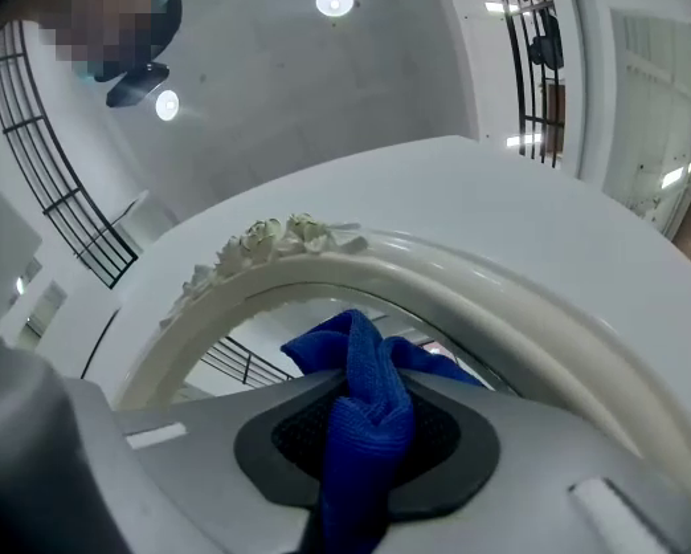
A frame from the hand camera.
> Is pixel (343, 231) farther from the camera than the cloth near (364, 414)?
Yes
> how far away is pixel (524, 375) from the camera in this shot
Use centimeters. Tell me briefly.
The camera is separated from pixel (524, 375) by 6.7 cm.
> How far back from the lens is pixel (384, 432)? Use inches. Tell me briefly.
The depth of pixel (384, 432) is 2.5 in.
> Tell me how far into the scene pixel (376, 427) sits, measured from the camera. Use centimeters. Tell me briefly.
Relative to the camera, pixel (376, 427) sits at a depth of 6.5 cm.
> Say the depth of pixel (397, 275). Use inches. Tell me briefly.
In camera coordinates, pixel (397, 275) has a depth of 5.1 in.
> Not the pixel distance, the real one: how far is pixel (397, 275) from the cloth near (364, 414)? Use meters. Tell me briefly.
distance from pixel (397, 275) to the cloth near (364, 414) is roughly 0.085 m
